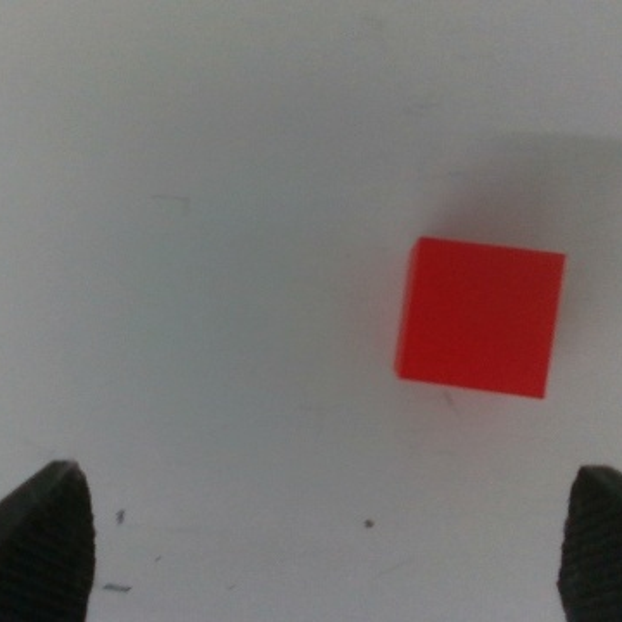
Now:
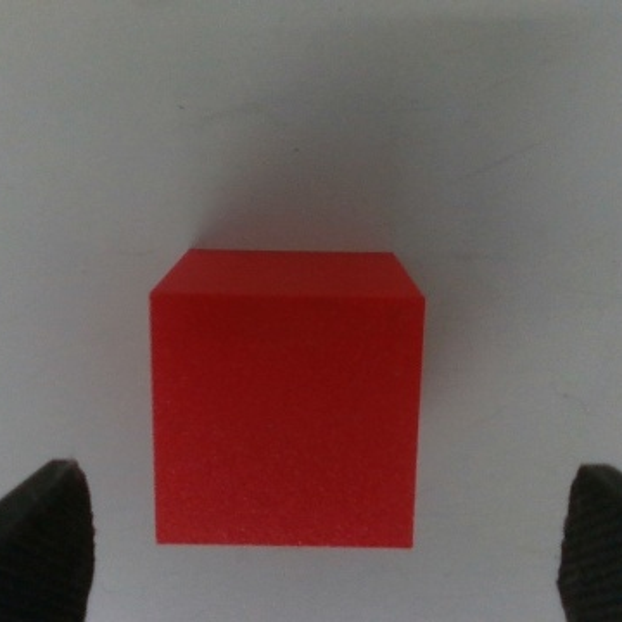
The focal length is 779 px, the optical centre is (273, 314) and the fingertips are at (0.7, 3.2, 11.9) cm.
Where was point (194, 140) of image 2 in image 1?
[425, 188]
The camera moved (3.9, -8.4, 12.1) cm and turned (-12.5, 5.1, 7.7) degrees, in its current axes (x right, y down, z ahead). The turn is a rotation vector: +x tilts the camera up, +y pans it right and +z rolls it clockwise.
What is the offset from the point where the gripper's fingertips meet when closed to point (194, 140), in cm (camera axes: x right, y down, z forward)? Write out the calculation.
Same point in image 1: (425, 188)
Lens distortion: small
Corrected for the turn = (425, 188) rotated by (12.5, -5.1, -7.7) degrees = (331, -9)
Disparity in y = -9 − 140 = -149 px
Pixels from centre = -9 − 314 = -323 px
Depth = (focal length × move down − pixels from centre × move ahead) / disparity = (779 × (-8.4) − (-323) × 12.1) / (-149) = (-6543.6 − (-3908.3)) / (-149) = -2635.3 / (-149) = 17.7 cm
Right of the camera = (x − centre x) × depth / focal length = (194 − 273) × 17.7 / 779 = -1.8 cm
Down from the camera = (y − centre y) × depth / focal length = (140 − 314) × 17.7 / 779 = -4.0 cm
Offset = (right, down, depth) − fingertips = (-1.8, -4.0, 17.7) − (0.7, 3.2, 11.9) = (-2.5, -7.2, 5.8) cm
Between the fingers? no
